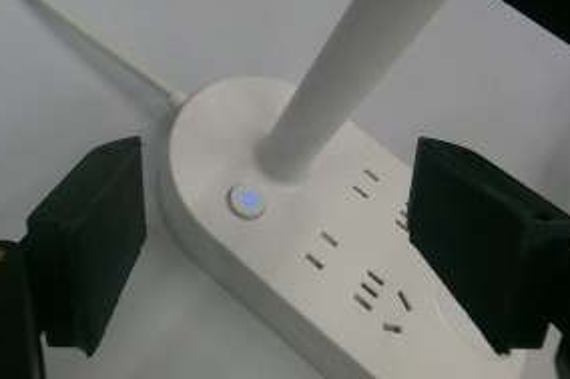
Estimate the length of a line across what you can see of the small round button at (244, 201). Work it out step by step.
Real size ~ 1.6 cm
Edge pixels: (230, 194), (264, 211)
Apparent size = sqrt((264 - 230)**2 + (211 - 194)**2) = 38 px
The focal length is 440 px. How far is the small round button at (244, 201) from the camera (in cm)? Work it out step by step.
Distance from the camera = focal length * real size / apparent size = 440 * 1.6 / 38 = 18.5 cm
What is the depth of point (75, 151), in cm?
20.4
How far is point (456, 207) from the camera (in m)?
0.085
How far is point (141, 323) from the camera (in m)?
0.172
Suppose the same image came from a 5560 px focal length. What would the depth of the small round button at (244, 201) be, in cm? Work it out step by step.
Distance from the camera = focal length * real size / apparent size = 5560 * 1.6 / 38 = 234.1 cm
